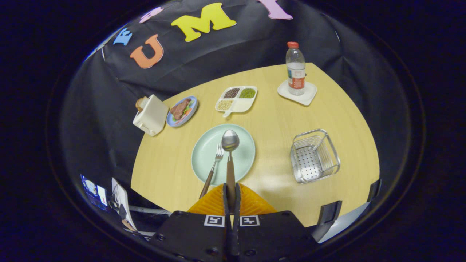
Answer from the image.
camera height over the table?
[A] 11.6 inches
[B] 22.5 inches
[A] 11.6 inches
